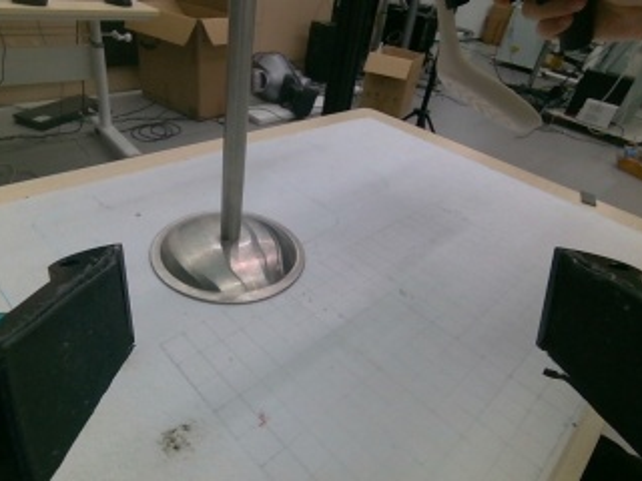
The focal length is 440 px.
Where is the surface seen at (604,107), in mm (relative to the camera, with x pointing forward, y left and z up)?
(3171, -1978, 935)

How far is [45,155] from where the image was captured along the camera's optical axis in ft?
5.936

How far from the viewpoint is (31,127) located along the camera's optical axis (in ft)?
6.570

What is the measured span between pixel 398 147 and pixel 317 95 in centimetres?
201.4

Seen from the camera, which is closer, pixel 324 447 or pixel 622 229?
pixel 324 447

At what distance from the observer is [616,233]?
0.611 metres

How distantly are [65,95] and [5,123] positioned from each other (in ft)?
1.330

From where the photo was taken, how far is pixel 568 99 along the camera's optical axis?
352.3 cm

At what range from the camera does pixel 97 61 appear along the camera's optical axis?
1.841 m

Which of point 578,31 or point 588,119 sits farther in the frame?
point 588,119

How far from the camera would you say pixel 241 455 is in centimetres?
26.3

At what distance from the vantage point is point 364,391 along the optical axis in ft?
1.048

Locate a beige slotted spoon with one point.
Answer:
(478,69)

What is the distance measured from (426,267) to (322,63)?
10.360ft

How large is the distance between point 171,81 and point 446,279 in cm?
234.2

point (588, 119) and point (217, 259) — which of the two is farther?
point (588, 119)

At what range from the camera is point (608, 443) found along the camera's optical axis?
0.332 metres

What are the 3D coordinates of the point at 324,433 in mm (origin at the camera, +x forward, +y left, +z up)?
(286, -1, -127)
